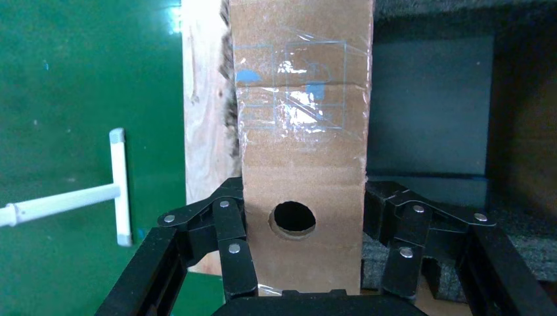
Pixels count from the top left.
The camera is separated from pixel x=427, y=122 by 33.2 cm.
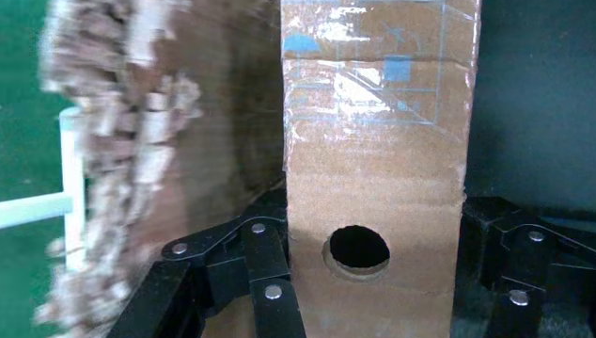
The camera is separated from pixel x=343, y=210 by 12.2 cm.
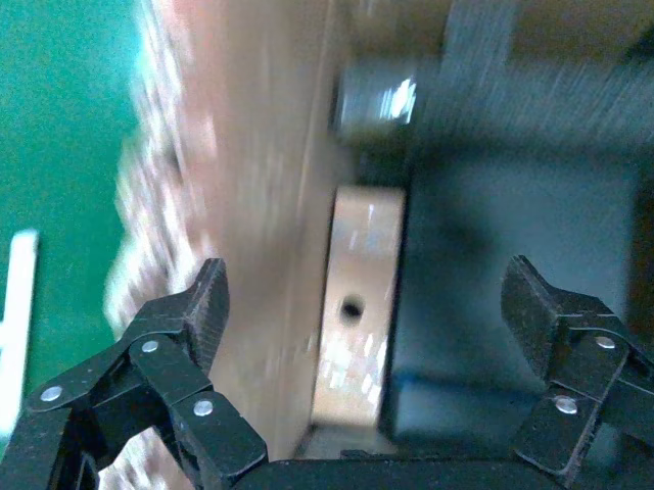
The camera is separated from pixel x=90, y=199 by 39.0 cm.
